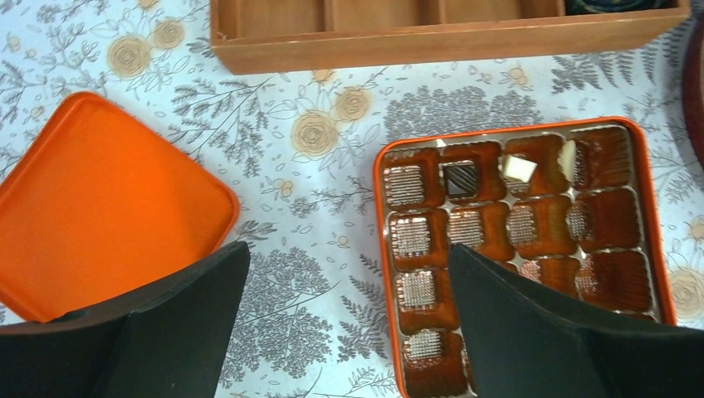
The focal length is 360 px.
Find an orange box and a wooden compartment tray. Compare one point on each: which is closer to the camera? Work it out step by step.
Orange box: pixel (379, 206), depth: about 24.1 cm
Wooden compartment tray: pixel (448, 41), depth: about 26.9 cm
Comparison: 24.1 < 26.9
Closer to the camera: orange box
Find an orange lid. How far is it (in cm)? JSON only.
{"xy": [100, 199], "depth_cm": 30.4}
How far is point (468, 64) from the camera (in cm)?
30.1
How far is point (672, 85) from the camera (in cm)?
29.3
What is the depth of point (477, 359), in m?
0.11
